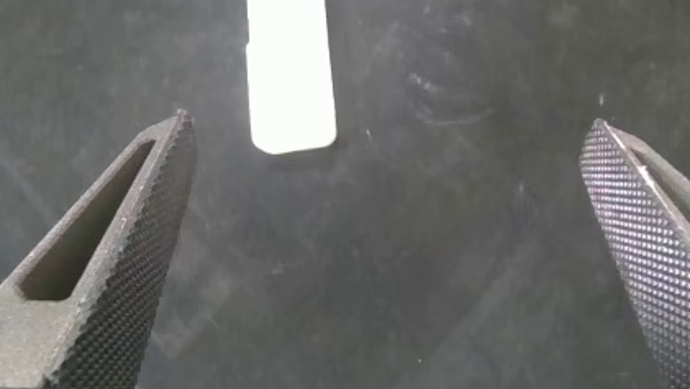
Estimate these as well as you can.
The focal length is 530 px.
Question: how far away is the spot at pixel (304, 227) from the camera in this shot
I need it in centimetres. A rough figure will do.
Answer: 24 centimetres

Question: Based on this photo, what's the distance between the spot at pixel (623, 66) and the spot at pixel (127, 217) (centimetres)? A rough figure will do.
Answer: 20 centimetres

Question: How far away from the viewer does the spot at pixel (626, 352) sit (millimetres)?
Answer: 203 millimetres

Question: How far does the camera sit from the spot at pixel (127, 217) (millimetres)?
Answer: 94 millimetres

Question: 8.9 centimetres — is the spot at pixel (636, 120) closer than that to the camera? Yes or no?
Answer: no

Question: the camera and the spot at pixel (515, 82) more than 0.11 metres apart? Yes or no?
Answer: yes

